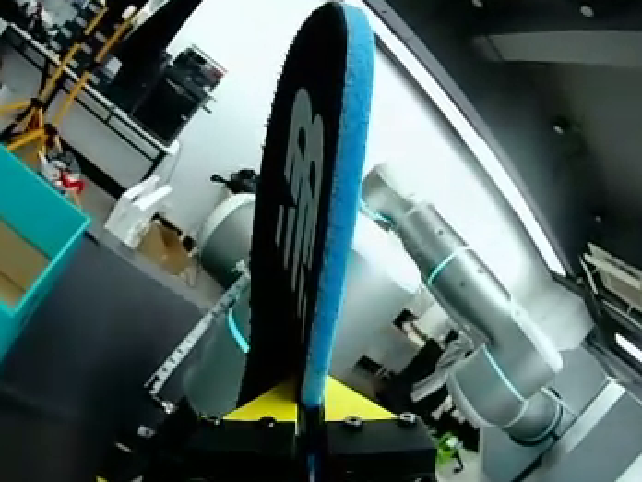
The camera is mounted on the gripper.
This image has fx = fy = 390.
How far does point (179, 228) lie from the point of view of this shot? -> 319 centimetres.
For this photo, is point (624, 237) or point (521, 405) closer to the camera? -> Point (521, 405).
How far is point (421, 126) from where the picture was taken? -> 347 centimetres.
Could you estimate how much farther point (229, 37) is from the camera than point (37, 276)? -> 213 centimetres.
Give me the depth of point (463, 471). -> 340 centimetres.
